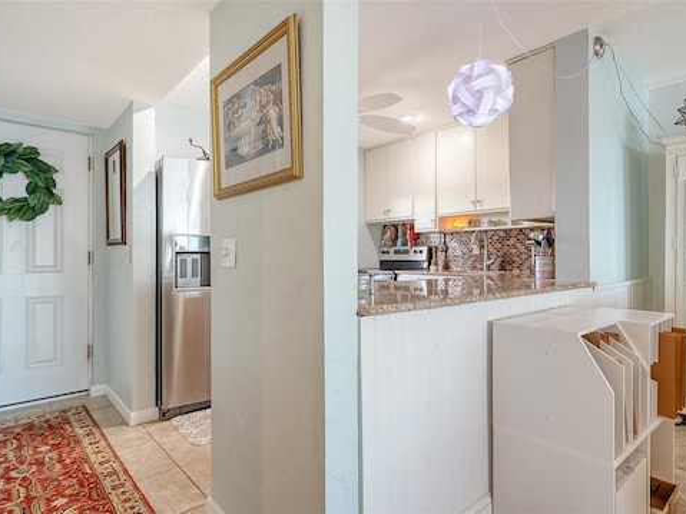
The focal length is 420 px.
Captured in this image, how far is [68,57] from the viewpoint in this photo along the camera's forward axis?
221 cm

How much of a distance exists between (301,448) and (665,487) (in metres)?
1.68

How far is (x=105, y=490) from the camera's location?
1.98 metres

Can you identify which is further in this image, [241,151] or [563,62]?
[563,62]

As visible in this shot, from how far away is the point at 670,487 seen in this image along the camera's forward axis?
5.81ft

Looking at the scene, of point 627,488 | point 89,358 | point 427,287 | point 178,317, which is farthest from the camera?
point 89,358

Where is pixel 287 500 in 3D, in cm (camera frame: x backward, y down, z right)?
(-133, 78, -18)

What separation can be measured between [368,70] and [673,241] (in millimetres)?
2243

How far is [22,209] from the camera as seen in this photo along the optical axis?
122 inches

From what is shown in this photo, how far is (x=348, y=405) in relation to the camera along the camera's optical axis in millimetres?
1204

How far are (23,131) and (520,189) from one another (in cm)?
358

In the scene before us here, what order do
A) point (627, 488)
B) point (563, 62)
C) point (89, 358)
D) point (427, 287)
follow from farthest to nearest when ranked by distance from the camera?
1. point (89, 358)
2. point (563, 62)
3. point (427, 287)
4. point (627, 488)

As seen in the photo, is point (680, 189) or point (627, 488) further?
point (680, 189)

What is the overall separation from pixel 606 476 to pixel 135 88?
3.04 m

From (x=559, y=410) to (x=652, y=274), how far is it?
2154mm

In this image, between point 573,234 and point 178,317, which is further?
point 178,317

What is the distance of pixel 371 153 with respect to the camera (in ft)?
16.0

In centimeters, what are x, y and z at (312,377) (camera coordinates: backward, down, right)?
(-119, 34, -9)

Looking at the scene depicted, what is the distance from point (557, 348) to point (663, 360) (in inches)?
22.1

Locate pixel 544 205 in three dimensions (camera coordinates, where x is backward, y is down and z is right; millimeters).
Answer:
(-2434, -305, 1196)

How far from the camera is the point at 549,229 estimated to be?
3.56 metres

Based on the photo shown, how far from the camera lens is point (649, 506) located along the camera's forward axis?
1.61 meters

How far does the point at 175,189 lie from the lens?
2861mm
